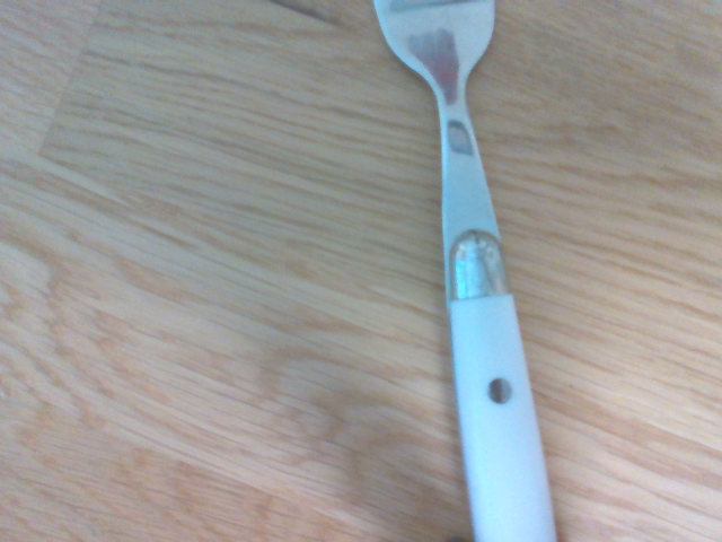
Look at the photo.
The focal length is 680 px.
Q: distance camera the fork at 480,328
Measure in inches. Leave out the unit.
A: 5.3
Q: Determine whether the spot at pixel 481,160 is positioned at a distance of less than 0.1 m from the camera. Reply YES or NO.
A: NO
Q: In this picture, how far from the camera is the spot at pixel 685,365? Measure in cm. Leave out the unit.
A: 14.3
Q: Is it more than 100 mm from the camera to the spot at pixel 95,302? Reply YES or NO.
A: YES
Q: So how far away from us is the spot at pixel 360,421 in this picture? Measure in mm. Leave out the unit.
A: 142
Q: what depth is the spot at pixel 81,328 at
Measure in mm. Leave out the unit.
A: 143
